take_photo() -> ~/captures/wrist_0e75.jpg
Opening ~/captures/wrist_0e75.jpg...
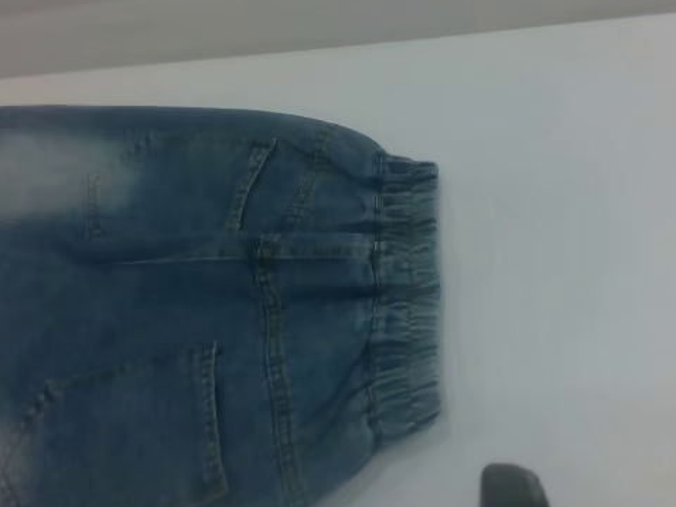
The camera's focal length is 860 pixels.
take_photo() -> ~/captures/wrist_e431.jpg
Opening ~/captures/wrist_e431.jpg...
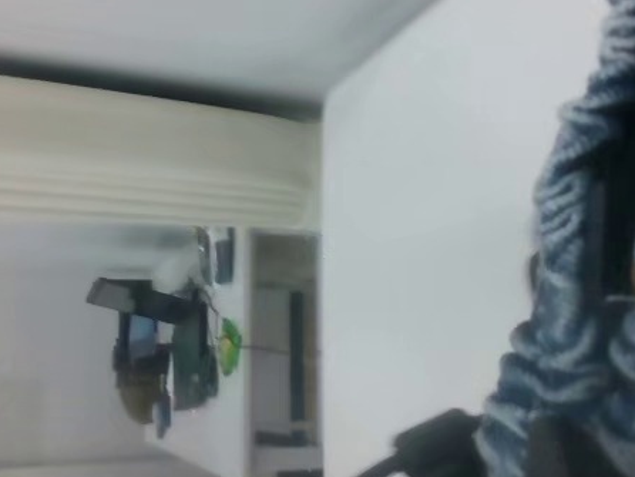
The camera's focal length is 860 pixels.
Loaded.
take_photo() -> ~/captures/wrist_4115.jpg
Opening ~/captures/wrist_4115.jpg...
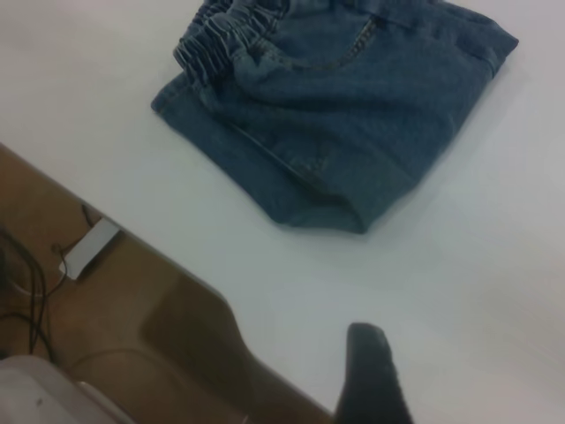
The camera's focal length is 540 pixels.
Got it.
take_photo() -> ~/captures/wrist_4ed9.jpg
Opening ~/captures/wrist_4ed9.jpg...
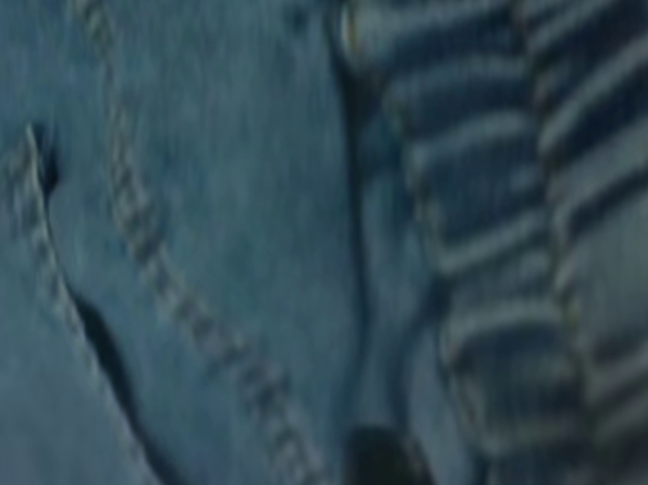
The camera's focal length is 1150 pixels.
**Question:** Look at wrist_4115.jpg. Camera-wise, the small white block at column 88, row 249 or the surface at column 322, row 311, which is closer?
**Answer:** the surface at column 322, row 311

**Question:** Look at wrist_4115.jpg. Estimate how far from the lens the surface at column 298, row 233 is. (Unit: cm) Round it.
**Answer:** Roughly 44 centimeters from the viewpoint.

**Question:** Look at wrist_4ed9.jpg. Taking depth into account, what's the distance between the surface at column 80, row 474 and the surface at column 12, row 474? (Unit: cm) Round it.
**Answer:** About 3 centimeters apart.

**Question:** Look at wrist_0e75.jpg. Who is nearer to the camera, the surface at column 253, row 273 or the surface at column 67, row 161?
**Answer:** The surface at column 253, row 273 is closest.

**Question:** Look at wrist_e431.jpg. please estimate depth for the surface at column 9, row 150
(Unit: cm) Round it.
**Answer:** Approximately 96 centimeters.

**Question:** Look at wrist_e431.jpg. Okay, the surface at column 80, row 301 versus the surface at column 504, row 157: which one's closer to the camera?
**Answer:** The closer one is the surface at column 504, row 157.

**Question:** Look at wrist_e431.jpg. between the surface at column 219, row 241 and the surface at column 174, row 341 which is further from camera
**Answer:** Looks like the surface at column 174, row 341.

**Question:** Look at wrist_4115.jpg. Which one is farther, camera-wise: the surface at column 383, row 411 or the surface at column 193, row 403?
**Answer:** That would be the surface at column 193, row 403.

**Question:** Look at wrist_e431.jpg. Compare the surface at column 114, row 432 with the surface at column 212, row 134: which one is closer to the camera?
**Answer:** The surface at column 212, row 134 is nearer.

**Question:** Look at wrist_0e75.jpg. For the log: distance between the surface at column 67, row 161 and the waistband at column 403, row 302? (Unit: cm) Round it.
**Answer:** I get 31 centimeters.

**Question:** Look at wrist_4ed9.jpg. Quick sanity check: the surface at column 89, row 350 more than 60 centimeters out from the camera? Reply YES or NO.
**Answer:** NO

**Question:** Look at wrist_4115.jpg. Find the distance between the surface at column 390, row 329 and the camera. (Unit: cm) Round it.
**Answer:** Roughly 40 centimeters from the viewpoint.

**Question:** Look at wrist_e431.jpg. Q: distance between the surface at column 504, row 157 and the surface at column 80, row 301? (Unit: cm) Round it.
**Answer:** They're about 278 centimeters apart.

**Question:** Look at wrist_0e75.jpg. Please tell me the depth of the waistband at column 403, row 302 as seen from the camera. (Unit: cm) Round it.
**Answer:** 54 centimeters or so.

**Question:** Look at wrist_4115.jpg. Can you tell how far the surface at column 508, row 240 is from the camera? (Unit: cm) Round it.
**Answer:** 43 centimeters from the camera.

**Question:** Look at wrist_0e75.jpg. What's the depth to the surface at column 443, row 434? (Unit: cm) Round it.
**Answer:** I'd estimate 48 centimeters.

